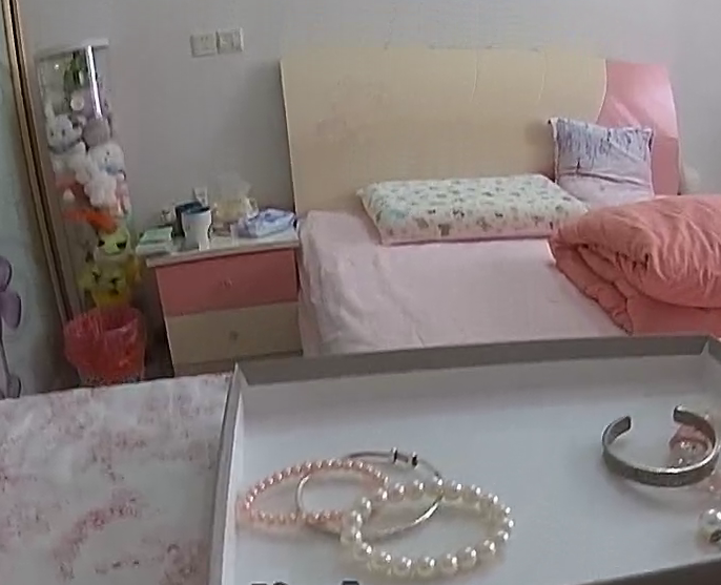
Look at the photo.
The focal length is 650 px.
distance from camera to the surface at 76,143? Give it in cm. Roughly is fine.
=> The depth is 191 cm.
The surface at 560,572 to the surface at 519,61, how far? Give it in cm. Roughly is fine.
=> Straight line: 223 cm.
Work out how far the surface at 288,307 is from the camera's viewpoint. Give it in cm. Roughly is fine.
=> Its depth is about 202 cm.
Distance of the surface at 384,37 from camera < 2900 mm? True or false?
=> true
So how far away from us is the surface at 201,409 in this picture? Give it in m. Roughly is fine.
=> Looks like 0.40 m.
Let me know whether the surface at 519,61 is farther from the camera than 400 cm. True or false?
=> false
